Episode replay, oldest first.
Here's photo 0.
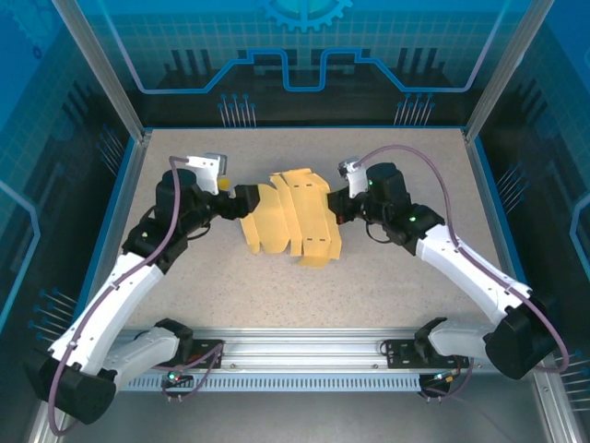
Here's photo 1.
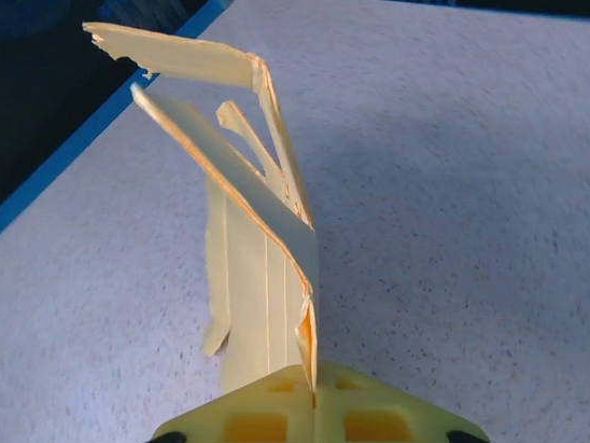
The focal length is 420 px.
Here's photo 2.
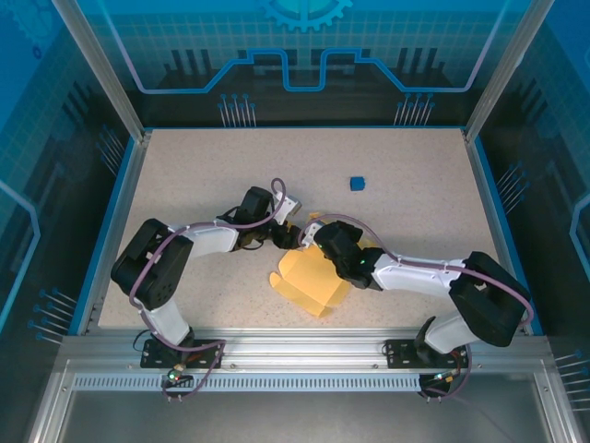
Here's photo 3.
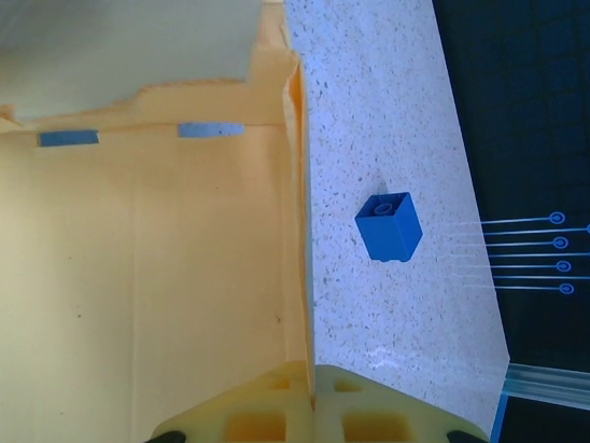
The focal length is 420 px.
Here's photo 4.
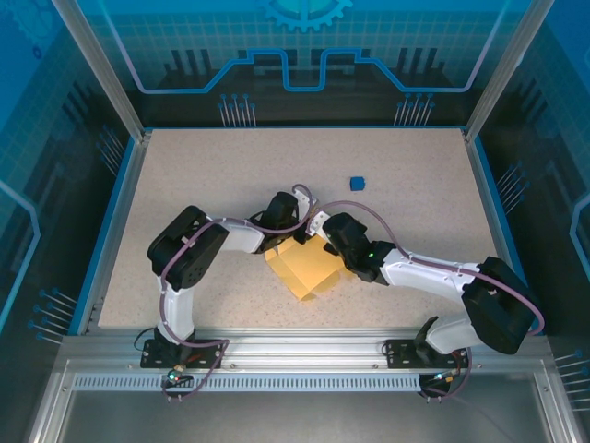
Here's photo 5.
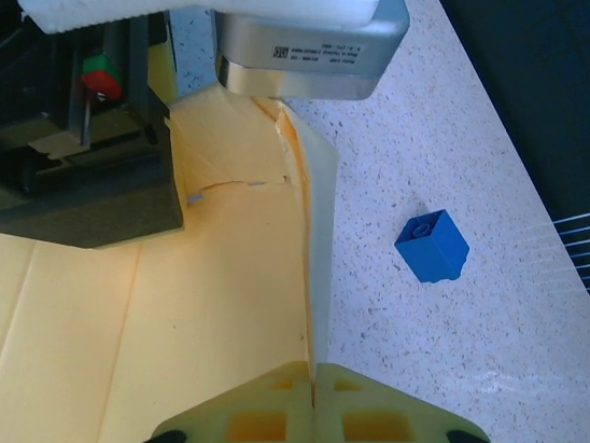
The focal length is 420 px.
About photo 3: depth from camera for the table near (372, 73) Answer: 335 millimeters
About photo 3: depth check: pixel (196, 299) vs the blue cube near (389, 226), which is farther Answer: the blue cube near (389, 226)
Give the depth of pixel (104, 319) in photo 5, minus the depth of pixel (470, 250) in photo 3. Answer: -351 millimeters
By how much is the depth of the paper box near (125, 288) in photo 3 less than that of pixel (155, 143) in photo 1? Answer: 437 millimeters
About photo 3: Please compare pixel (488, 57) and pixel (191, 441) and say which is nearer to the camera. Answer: pixel (191, 441)
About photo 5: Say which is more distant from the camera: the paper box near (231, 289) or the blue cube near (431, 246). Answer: the blue cube
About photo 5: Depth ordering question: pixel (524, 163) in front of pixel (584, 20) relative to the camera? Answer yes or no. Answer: no
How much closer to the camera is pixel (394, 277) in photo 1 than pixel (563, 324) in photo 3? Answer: 226 millimeters
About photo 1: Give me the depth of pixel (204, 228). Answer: 463 millimeters
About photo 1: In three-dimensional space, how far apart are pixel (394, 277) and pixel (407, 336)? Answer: 52 millimeters
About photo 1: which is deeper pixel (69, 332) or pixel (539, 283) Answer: pixel (69, 332)
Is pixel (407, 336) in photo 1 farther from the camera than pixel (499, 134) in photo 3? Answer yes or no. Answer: no
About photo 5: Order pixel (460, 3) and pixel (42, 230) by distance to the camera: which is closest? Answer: pixel (42, 230)
